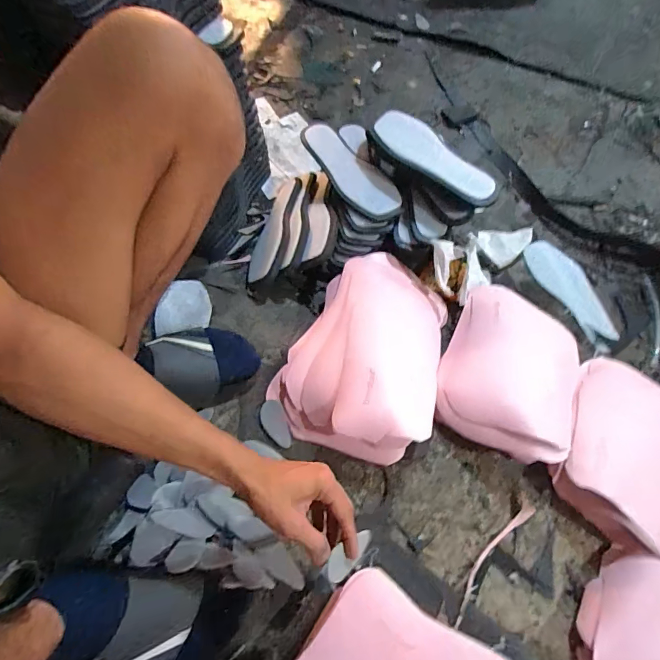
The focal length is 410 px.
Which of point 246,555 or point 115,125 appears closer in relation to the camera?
point 115,125

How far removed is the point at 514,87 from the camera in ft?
3.024

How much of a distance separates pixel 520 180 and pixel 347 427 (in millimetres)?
651

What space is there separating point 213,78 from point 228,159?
72 mm

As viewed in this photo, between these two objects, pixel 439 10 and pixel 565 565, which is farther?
pixel 439 10

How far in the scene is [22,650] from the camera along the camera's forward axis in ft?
1.081

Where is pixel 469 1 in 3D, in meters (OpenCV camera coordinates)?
(0.386, -0.904, 1.058)

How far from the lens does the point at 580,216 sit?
2.480 ft

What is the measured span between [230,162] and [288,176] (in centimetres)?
48.7

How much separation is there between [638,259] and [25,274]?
3.007ft

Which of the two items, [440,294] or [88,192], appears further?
[440,294]

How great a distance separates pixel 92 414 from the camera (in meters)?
0.375

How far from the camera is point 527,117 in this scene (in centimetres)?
88.2

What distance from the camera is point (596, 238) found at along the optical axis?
73.7 centimetres

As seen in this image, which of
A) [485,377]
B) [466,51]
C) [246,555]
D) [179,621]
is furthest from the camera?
[466,51]

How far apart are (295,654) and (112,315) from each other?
0.417 m

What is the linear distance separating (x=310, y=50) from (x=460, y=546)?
1139 mm

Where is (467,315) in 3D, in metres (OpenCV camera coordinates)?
(0.238, -0.025, 0.673)

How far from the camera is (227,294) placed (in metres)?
0.714

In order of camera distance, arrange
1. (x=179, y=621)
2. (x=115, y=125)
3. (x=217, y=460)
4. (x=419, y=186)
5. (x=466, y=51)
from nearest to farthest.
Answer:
(x=115, y=125)
(x=217, y=460)
(x=179, y=621)
(x=419, y=186)
(x=466, y=51)

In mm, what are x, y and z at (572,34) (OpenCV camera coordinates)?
(666, -809, 1016)

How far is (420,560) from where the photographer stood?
19.83 inches

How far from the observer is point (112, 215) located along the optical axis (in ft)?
1.333
